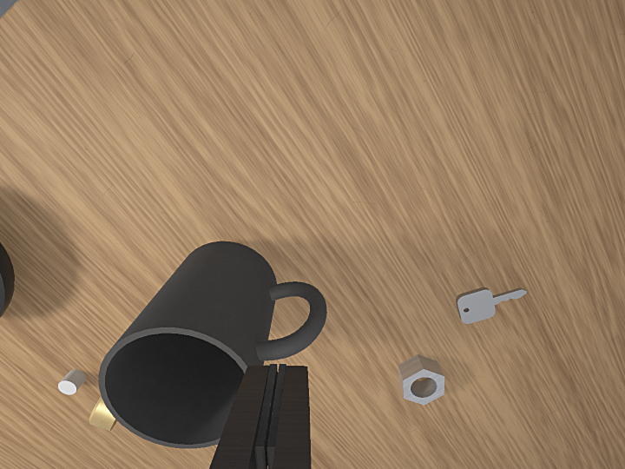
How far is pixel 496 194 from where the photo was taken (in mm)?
229

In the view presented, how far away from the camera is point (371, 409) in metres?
0.297

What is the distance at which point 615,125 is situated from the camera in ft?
0.701

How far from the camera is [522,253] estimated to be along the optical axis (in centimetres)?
24.5

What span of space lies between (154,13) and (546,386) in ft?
1.305

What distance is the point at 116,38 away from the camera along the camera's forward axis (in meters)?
0.196

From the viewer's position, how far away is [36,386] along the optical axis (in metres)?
0.288

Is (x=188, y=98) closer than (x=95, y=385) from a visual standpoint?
Yes

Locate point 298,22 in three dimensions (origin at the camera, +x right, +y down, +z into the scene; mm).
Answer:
(-8, -121, 193)

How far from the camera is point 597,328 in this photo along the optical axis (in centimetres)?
26.8

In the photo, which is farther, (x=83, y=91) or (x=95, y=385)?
(x=95, y=385)

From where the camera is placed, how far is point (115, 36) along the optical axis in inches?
7.71

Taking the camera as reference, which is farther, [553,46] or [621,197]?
[621,197]

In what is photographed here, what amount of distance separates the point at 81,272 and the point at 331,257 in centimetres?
18.4

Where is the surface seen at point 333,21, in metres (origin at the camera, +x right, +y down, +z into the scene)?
(0.012, -0.122, 0.193)

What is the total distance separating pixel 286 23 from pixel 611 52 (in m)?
0.192

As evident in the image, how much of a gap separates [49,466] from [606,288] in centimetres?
50.9

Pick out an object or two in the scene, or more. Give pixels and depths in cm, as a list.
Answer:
- key (483, 303): 25.5 cm
- cap (72, 382): 27.1 cm
- mug (192, 371): 21.6 cm
- nut (423, 386): 28.0 cm
